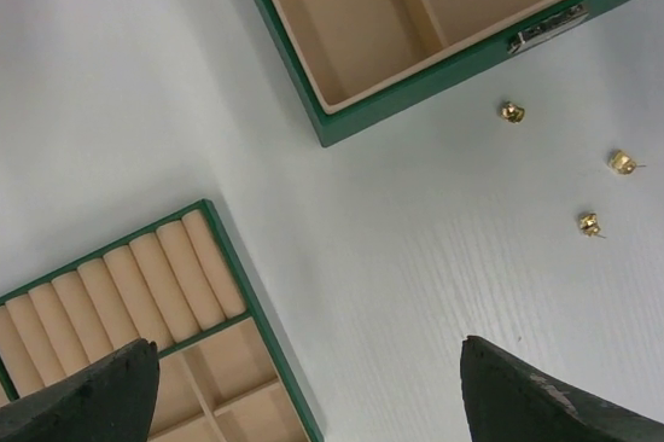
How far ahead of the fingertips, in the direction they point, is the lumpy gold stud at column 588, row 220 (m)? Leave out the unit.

0.134

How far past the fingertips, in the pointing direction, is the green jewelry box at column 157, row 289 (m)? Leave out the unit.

0.102

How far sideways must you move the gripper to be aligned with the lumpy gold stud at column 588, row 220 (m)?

right: 0.159

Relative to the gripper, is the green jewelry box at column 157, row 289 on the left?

Yes.

